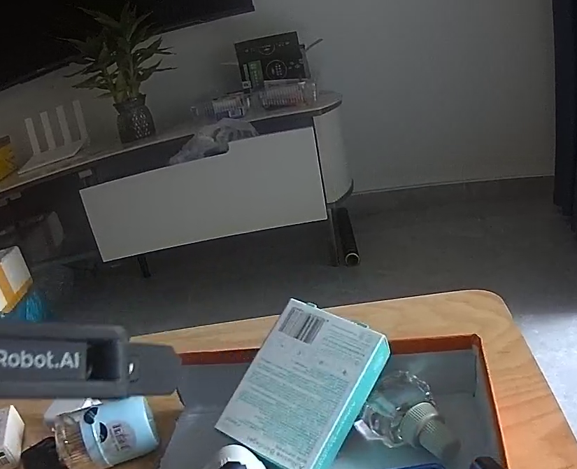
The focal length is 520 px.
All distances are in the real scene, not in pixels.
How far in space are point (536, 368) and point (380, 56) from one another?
1258mm

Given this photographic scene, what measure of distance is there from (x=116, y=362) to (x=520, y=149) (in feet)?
5.24

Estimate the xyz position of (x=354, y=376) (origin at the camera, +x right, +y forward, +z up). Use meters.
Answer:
(0.036, 0.279, -0.078)

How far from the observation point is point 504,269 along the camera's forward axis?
1.18 meters

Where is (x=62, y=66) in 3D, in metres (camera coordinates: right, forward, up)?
(-0.686, 1.435, 0.534)

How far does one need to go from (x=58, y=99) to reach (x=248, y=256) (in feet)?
2.59

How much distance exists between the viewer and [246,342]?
439mm

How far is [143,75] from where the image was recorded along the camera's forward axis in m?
1.33

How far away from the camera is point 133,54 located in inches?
51.06

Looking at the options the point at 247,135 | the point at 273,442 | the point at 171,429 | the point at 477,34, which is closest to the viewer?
the point at 273,442

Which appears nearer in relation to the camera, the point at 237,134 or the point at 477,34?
the point at 237,134

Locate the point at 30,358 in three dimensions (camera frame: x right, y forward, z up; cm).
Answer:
(-5.6, 10.1, -2.4)

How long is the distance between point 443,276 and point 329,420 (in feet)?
3.24

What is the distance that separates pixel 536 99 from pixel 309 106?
0.70m

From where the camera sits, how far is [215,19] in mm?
1420

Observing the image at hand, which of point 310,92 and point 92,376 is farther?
point 310,92

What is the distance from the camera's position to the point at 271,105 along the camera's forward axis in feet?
4.21

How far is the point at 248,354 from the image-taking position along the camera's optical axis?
34.1 cm

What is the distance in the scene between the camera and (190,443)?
33.1 centimetres

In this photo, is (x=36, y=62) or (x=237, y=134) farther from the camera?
(x=36, y=62)

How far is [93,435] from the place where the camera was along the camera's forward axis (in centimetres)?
30.7

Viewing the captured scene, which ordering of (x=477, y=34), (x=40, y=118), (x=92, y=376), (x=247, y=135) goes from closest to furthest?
(x=92, y=376)
(x=247, y=135)
(x=477, y=34)
(x=40, y=118)

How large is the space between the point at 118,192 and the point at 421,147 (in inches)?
34.57
